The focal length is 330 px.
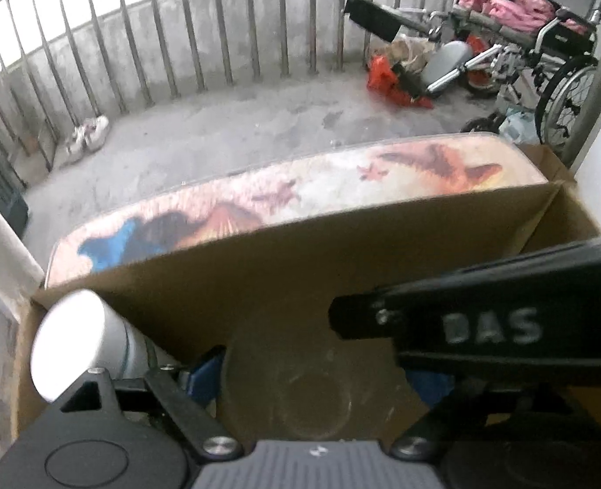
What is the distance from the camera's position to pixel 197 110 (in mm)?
1471

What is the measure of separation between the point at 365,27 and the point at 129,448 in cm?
131.3

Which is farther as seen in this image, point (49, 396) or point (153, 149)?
point (153, 149)

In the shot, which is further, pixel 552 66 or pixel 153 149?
pixel 153 149

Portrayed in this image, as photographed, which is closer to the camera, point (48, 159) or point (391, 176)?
point (391, 176)

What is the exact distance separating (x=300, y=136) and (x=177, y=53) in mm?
887

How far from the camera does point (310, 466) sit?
5.1cm

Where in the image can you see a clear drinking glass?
[310, 387]

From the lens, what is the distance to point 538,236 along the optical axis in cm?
19.8

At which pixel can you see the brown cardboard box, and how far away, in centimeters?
(358, 255), 16.7 centimeters

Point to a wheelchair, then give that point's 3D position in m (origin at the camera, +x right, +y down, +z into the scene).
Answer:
(556, 62), at (0.938, -0.723, 0.804)

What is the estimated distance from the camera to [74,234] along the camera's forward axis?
30.6 centimetres

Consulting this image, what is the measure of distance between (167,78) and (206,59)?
0.774ft

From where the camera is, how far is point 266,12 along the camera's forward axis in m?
1.36

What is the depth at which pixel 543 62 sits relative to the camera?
0.81 metres

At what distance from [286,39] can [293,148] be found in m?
0.79

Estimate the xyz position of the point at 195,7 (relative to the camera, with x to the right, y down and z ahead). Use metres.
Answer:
(-0.530, -1.186, 1.251)

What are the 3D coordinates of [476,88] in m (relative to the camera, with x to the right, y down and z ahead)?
(0.927, -0.867, 1.440)

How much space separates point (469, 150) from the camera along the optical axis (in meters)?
0.37

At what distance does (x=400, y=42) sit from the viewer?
1.35m

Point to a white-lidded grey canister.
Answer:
(73, 347)

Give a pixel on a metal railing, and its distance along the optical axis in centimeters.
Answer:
[192, 40], 138.5 centimeters
